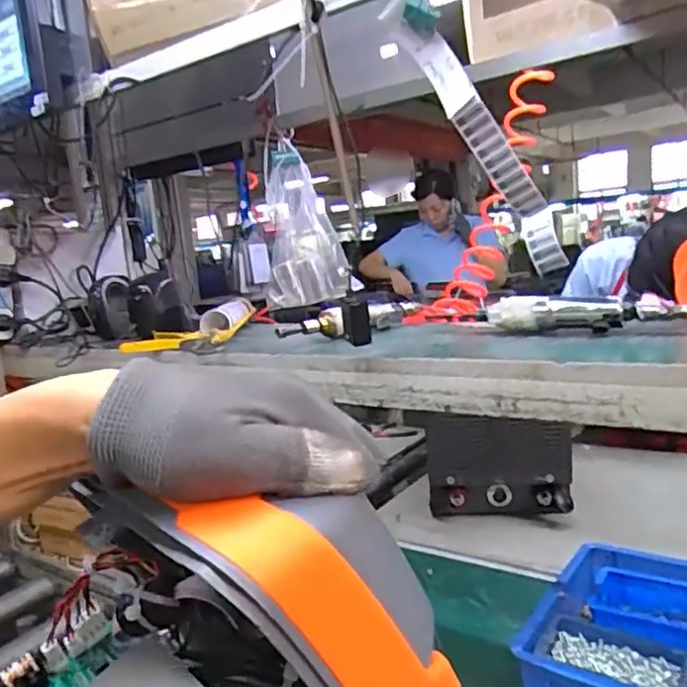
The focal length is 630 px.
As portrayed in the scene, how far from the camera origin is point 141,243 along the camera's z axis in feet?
4.615

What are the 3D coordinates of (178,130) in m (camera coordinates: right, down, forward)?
(-0.352, -0.452, 1.327)

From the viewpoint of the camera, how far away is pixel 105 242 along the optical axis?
134.4 centimetres

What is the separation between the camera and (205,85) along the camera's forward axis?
116.9 centimetres

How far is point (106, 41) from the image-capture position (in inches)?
29.61

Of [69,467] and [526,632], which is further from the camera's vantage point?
[526,632]

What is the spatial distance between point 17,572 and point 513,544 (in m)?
0.932

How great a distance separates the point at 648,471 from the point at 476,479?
0.433m

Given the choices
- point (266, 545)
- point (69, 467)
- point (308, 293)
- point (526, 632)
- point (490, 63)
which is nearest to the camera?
point (266, 545)

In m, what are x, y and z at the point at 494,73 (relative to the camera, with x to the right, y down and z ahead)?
(0.226, -0.405, 0.964)

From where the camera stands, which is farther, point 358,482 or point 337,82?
point 337,82

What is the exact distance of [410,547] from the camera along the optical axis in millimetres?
1115

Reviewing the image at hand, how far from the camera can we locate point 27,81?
0.790 m

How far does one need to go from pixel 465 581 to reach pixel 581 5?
2.748ft

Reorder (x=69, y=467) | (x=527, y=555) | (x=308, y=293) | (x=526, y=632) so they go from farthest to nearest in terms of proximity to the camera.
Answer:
(x=308, y=293) > (x=527, y=555) > (x=526, y=632) > (x=69, y=467)

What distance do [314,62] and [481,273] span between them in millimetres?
464

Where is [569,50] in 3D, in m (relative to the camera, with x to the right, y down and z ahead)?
(0.309, -0.400, 0.884)

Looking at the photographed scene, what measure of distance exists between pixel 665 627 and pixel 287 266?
79.2 centimetres

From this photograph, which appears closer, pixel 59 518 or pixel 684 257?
pixel 684 257

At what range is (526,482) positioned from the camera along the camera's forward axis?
1.191 meters

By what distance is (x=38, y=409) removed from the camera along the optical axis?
24.8 cm

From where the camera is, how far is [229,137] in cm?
123.9

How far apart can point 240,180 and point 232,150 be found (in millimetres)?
272
